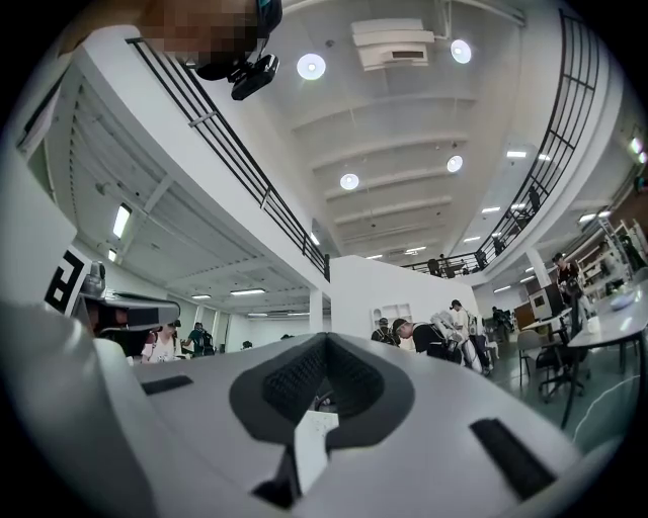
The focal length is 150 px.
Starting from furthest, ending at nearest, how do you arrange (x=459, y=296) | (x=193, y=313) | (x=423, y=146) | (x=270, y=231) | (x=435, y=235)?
(x=435, y=235) → (x=193, y=313) → (x=423, y=146) → (x=459, y=296) → (x=270, y=231)

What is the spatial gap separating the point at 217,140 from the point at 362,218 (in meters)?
6.59

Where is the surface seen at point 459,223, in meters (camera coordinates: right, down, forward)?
(6.853, -1.872, 6.311)

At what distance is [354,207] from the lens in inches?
269.92

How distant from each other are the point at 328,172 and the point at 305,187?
65.19 inches

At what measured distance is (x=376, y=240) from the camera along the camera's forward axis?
8.71 meters

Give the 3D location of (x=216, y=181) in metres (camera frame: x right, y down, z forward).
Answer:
(-1.236, -0.881, 1.408)

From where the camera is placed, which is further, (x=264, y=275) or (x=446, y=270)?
(x=446, y=270)

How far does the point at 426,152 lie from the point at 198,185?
22.071 ft

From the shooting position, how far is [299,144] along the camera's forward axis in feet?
13.95

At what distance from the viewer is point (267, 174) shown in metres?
3.04

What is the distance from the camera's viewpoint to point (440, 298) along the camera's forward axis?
141.70 inches

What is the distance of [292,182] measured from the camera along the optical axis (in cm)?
409.9

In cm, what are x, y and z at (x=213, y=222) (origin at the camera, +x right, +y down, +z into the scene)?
(-172.7, -57.5, 201.5)

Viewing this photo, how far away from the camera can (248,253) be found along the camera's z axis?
2818 mm

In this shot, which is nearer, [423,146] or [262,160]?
[262,160]

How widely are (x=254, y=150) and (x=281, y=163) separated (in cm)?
102.2

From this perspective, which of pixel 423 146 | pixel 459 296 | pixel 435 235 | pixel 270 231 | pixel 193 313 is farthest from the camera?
pixel 435 235

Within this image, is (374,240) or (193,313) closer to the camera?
(193,313)

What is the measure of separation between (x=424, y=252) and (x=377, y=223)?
459.0cm

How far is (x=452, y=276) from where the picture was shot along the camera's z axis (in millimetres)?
5537

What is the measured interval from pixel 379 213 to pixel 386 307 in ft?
15.27

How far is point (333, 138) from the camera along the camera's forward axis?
412.2cm
